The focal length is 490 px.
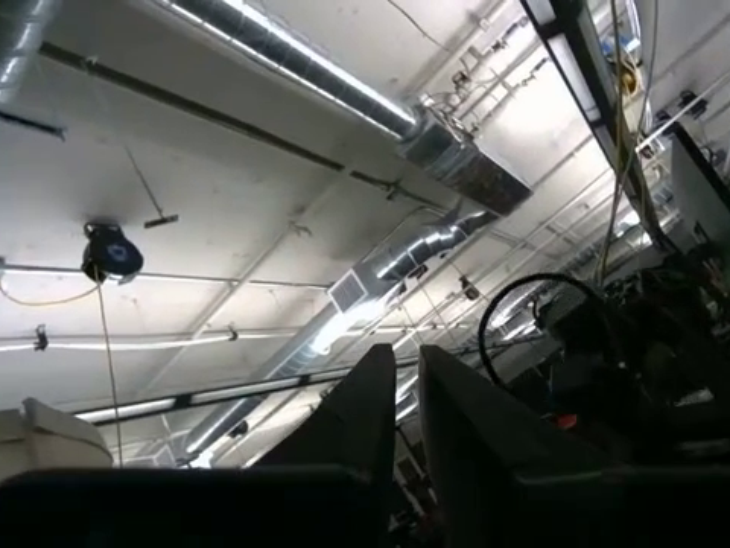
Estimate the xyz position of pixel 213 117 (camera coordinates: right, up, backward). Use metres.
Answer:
(-0.694, 0.714, -2.252)

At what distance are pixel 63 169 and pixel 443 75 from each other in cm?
195.1

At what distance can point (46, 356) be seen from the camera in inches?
115.83

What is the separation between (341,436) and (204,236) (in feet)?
9.66

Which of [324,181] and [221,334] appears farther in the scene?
[221,334]

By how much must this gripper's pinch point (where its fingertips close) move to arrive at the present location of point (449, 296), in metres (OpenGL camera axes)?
(0.859, -0.208, -4.980)

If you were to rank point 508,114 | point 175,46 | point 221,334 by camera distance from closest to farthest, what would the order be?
point 175,46 → point 508,114 → point 221,334

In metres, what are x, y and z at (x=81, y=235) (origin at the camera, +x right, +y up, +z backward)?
(-1.404, 0.192, -2.414)

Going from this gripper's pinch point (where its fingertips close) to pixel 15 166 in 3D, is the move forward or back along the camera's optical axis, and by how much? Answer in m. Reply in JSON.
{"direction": "forward", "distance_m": 1.866}

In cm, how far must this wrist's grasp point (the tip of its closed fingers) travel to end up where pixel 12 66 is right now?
187.0

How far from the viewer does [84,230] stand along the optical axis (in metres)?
2.39

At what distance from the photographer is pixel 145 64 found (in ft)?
6.29

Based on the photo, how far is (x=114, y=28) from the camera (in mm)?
1762

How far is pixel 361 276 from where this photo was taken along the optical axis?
391.5cm

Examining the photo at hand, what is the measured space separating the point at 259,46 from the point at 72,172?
39.89 inches

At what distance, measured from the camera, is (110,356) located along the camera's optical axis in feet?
10.56

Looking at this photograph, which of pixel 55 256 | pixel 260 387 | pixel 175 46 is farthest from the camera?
pixel 260 387

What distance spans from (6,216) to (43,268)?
0.39 meters

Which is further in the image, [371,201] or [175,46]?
[371,201]

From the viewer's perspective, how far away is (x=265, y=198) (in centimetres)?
284.3

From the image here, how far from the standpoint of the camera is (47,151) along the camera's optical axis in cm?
199.5

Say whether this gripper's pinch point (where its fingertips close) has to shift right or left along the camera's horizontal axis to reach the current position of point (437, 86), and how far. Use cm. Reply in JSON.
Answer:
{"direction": "right", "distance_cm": 39.4}

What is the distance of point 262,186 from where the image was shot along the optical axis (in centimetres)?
275.1

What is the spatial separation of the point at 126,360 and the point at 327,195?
5.918 ft

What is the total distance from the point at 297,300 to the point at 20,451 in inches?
146.38

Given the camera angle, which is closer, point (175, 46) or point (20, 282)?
point (175, 46)

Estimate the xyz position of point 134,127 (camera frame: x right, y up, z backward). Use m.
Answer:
(-0.988, 0.629, -2.097)
